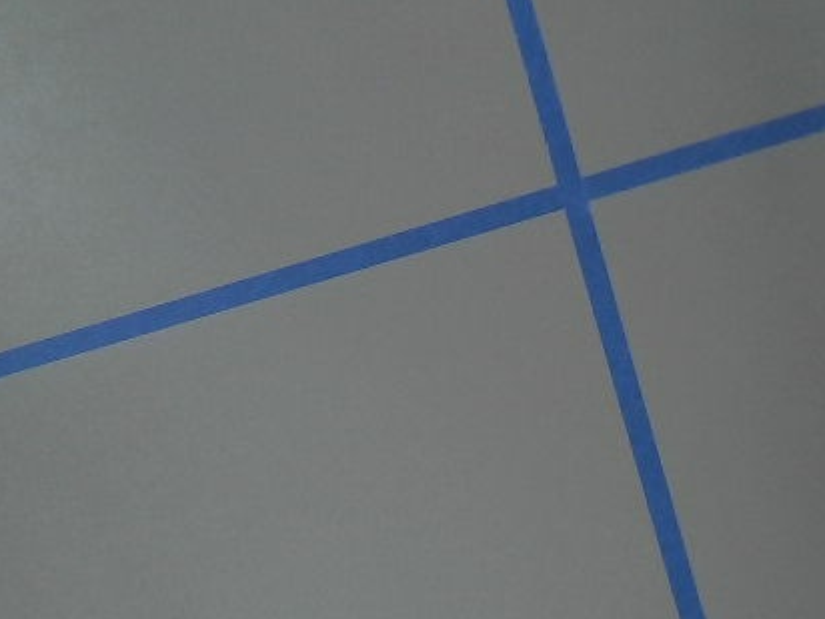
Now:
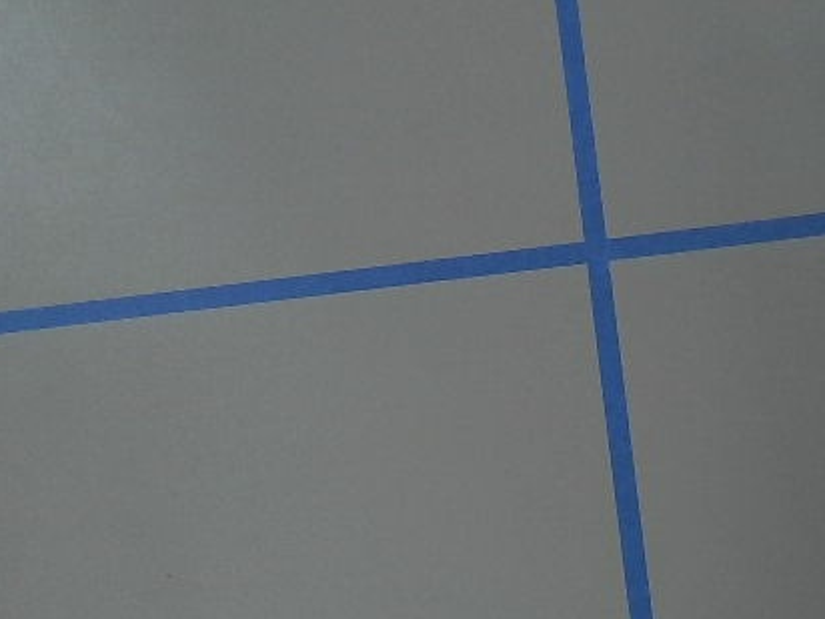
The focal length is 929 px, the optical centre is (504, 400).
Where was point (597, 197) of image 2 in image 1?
[564, 132]
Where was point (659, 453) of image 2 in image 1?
[675, 403]
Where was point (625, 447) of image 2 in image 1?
[637, 403]
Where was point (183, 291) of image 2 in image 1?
[132, 313]
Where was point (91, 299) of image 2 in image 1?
[35, 338]
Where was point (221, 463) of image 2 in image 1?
[208, 491]
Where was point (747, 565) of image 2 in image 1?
[788, 508]
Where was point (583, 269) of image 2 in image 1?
[561, 216]
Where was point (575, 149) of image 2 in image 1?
[531, 82]
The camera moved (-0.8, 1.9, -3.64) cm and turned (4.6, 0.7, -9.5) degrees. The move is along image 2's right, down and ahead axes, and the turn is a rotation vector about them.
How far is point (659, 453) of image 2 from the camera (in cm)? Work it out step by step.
Match in image 1: (675, 403)
Lens distortion: small
Corrected for the turn = (675, 403) rotated by (-4.6, -0.7, 9.5) degrees = (655, 505)
Parallax in y = 505 - 453 = 52 px
Pixels from centre = 505 - 400 = 105 px
Depth = (focal length * move down - pixels from centre * move ahead) / parallax = (929 * 1.9 - 105 * (-3.64)) / 52 = (1765.1 - (-382.2)) / 52 = 2147.3 / 52 = 41.3 cm
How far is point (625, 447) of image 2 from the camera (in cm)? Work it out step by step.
Match in image 1: (637, 403)
Lens distortion: small
Corrected for the turn = (637, 403) rotated by (-4.6, -0.7, 9.5) degrees = (618, 498)
Parallax in y = 498 - 447 = 51 px
Pixels from centre = 498 - 400 = 98 px
Depth = (focal length * move down - pixels from centre * move ahead) / parallax = (929 * 1.9 - 98 * (-3.64)) / 51 = (1765.1 - (-356.72)) / 51 = 2121.82 / 51 = 41.6 cm
